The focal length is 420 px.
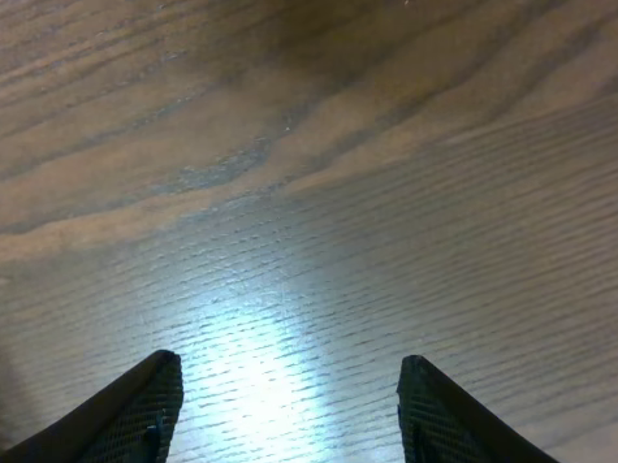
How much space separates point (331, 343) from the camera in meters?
0.21

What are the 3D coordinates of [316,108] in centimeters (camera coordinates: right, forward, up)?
(0.3, 18.1, 5.3)

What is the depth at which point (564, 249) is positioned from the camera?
7.72 inches

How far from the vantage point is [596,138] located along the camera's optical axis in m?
0.18

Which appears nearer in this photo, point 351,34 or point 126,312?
point 351,34

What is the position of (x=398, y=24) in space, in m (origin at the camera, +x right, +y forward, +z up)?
(0.037, 0.174, 0.085)

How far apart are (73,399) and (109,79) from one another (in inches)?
6.32

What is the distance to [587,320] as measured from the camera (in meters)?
0.20

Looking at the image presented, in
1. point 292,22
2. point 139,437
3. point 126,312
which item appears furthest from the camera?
point 126,312

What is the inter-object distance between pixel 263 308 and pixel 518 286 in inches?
4.70

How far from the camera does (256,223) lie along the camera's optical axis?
192 millimetres

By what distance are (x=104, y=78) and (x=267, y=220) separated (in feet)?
0.31

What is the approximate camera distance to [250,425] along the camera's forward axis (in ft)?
0.71

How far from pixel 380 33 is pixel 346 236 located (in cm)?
8.7

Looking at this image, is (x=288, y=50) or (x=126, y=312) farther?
(x=126, y=312)

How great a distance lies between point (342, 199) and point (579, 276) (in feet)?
0.38

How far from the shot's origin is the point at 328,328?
0.668ft

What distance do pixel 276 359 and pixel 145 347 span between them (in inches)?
2.58

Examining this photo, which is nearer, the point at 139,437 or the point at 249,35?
the point at 139,437

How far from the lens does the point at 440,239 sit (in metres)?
0.19

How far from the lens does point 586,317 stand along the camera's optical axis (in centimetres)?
20.4

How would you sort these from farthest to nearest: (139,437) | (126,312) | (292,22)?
(126,312), (292,22), (139,437)

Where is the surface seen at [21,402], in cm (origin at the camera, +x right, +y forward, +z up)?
(-15.0, 21.1, -8.9)
